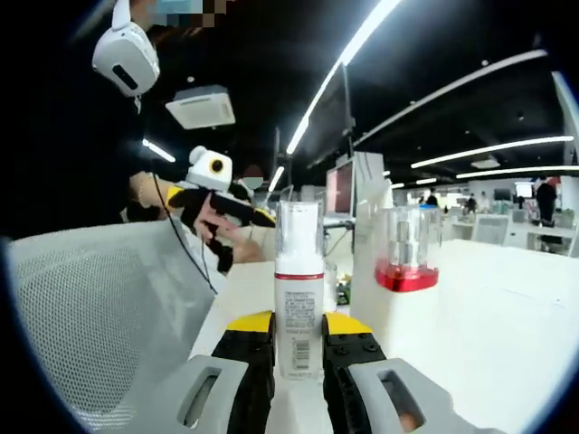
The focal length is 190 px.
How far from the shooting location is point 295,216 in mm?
100

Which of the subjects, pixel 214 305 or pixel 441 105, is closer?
pixel 214 305

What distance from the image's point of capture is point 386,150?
467.4 cm

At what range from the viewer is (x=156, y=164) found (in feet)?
15.003

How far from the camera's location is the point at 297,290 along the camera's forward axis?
0.099 m

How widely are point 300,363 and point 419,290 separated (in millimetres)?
84

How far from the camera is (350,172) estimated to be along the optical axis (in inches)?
28.94

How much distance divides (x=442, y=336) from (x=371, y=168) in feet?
17.423

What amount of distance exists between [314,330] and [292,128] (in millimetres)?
4254

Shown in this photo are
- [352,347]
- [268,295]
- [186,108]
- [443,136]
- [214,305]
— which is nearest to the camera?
[352,347]

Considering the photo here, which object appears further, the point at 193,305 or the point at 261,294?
the point at 261,294

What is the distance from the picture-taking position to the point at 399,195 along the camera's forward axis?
5.328 metres

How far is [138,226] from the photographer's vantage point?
0.227 metres

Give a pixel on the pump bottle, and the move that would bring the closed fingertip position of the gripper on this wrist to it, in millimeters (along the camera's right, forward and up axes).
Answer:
[298,289], offset (-12, -29, 21)

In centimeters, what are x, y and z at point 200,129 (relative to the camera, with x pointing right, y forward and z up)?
(-217.9, 334.7, 206.3)

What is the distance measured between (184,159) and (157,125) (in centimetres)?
213.7

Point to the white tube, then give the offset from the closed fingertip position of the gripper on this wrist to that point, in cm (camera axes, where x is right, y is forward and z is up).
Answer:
[369,244], offset (4.2, 1.5, 4.0)

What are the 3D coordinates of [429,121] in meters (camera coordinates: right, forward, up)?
(2.602, 2.817, 2.104)

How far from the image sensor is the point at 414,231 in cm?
9.5
